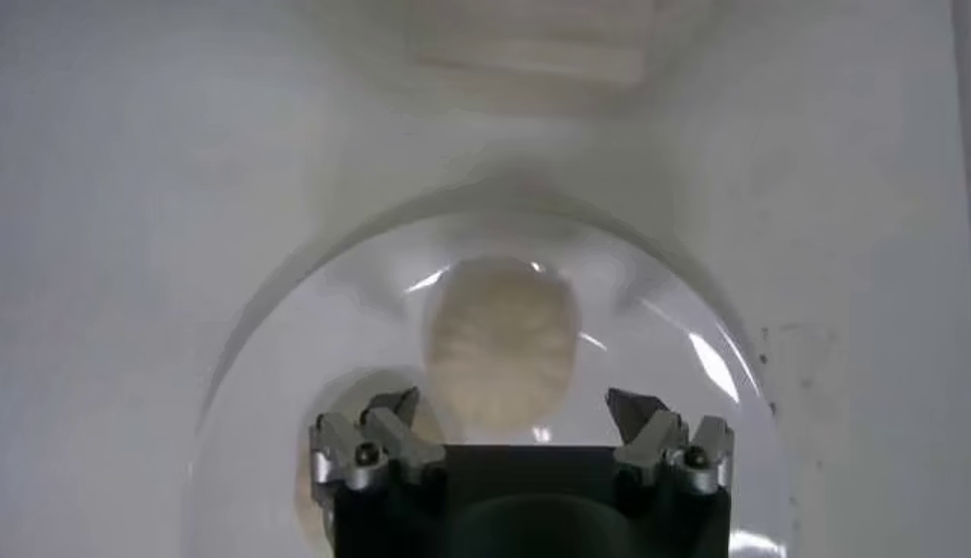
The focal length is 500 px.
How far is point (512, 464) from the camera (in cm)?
15.4
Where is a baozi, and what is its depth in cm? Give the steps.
Pixel: (501, 341)
Opposite edges: (488, 430), (517, 259)
Size in pixels = sqrt((517 - 488)**2 + (430 - 259)**2) = 173 px
Physical size ~ 9.4 cm
Depth = focal length * physical size / size in pixels = 500 * 9.4 / 173 = 27.2 cm
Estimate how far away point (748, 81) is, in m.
0.304
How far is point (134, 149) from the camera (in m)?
0.270
